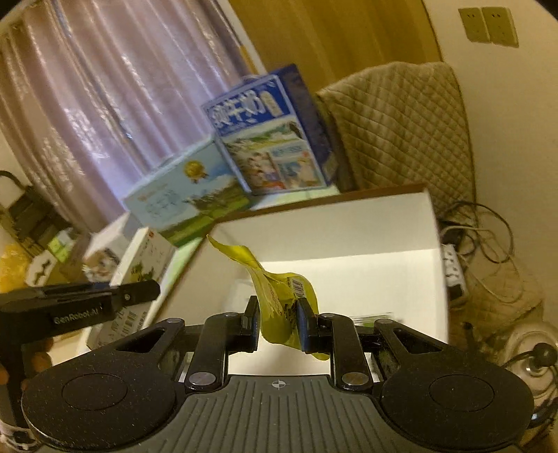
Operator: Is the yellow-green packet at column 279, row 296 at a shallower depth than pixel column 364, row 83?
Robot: yes
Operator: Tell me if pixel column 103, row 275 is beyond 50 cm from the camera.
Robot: yes
